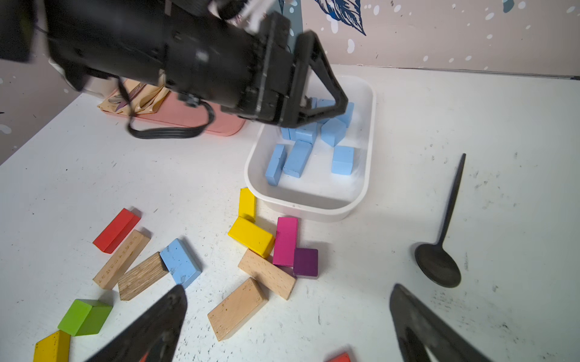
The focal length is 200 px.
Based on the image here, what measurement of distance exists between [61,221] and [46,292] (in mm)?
112

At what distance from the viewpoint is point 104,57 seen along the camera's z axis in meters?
0.116

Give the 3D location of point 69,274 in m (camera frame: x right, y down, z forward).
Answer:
(-0.328, 0.134, 0.304)

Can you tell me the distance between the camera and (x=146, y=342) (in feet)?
0.229

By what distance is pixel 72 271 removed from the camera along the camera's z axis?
0.307 metres

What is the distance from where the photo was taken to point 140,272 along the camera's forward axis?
27.8cm

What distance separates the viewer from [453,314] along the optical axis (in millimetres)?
227

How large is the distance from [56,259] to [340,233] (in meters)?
0.442

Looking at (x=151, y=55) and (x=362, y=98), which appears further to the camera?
(x=362, y=98)

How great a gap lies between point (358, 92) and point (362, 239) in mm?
232

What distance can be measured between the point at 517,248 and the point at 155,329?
1.239 feet

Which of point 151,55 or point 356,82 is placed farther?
point 356,82

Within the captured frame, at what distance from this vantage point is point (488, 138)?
0.332 metres

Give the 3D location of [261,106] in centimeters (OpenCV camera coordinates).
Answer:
(-1.9, -4.8, 14.3)

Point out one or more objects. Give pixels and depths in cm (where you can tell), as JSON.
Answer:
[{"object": "blue block", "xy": [182, 263], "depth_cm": 27.6}, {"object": "tray", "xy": [301, 213]}, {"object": "black spoon", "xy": [437, 266], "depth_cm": 23.8}]

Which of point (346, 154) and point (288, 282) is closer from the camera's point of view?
point (288, 282)

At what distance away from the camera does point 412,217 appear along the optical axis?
28.5 centimetres

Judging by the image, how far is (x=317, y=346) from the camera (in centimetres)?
22.8
